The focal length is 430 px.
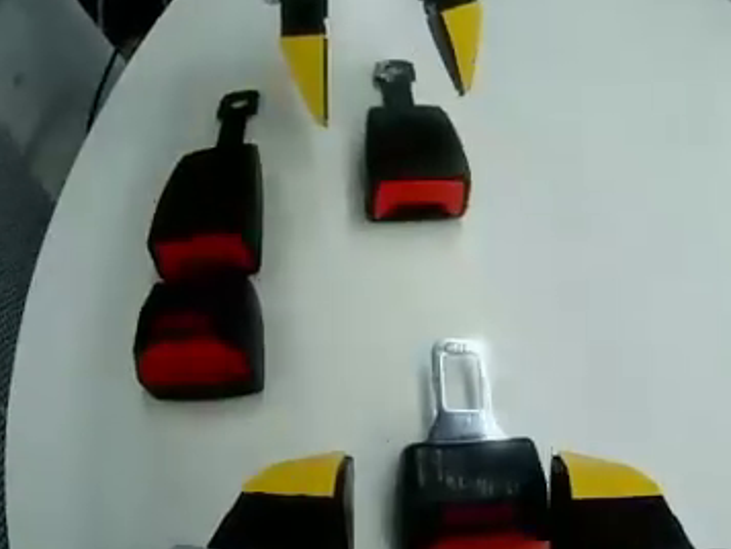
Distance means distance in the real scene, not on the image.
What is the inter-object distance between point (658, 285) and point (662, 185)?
9.5 cm

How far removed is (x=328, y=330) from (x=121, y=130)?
8.94 inches

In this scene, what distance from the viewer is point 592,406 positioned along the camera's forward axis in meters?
0.16

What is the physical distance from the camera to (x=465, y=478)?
124 millimetres

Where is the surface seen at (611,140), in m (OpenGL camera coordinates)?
(0.175, 0.100, -0.267)

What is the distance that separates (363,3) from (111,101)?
0.825 feet

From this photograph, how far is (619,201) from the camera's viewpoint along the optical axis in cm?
23.7

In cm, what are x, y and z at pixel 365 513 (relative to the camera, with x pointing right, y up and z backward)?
(-0.3, -8.8, -14.4)

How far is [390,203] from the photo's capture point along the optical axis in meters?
0.20

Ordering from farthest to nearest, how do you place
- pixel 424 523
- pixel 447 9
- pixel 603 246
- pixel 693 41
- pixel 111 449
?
1. pixel 693 41
2. pixel 603 246
3. pixel 447 9
4. pixel 111 449
5. pixel 424 523

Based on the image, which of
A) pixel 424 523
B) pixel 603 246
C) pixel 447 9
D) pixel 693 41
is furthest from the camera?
pixel 693 41

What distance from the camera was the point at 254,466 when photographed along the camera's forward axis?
154 mm

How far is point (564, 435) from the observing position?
0.16 metres

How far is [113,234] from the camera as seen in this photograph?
0.22 metres

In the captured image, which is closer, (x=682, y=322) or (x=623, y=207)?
(x=682, y=322)

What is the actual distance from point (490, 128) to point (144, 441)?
267mm

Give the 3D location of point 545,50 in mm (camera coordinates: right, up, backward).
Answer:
(154, 203, -326)

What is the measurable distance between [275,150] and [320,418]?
161 mm

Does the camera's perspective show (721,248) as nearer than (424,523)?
No

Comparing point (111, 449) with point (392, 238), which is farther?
point (392, 238)

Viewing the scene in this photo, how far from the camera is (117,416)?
0.16 m

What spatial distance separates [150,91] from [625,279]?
1.185 feet

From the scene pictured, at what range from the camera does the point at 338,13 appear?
35.7 centimetres
